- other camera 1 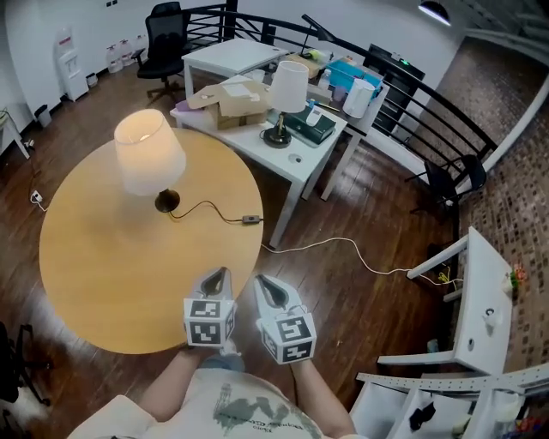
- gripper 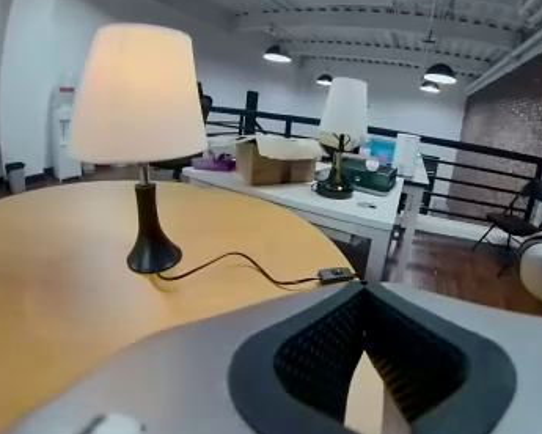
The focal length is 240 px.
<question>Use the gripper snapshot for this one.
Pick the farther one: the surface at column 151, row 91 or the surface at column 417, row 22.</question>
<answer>surface at column 417, row 22</answer>
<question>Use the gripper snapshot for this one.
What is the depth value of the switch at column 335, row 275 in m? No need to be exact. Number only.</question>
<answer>0.4</answer>
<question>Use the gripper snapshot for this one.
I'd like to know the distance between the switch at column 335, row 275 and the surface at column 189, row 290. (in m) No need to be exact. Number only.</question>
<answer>0.2</answer>
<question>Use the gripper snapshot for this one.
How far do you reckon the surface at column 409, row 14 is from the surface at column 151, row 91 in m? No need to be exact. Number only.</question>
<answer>4.3</answer>
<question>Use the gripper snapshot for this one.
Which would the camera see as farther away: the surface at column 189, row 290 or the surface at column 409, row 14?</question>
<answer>surface at column 409, row 14</answer>
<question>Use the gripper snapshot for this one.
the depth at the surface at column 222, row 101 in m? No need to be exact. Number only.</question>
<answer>4.9</answer>
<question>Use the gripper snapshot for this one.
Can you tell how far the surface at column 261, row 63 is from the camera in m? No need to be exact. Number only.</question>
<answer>5.1</answer>
